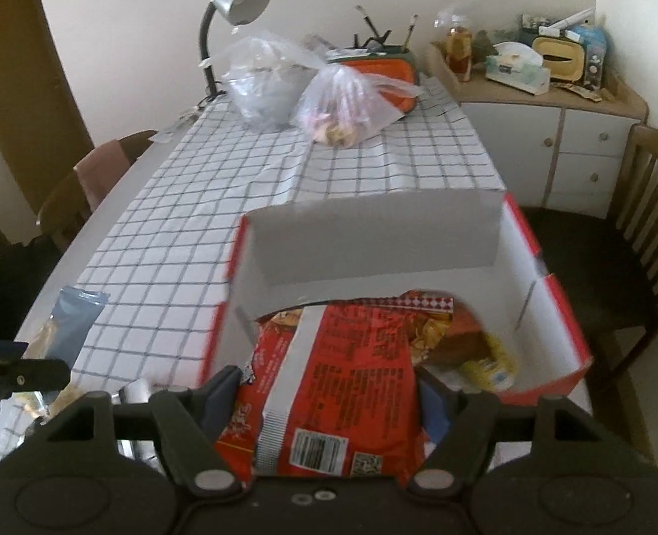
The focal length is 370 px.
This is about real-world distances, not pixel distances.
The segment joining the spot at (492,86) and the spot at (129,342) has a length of 95.1 cm.
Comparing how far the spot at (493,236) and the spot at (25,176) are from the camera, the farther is the spot at (25,176).
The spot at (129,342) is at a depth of 40.8 cm.
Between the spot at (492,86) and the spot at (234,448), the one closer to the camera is the spot at (234,448).
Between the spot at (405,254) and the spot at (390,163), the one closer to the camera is the spot at (405,254).
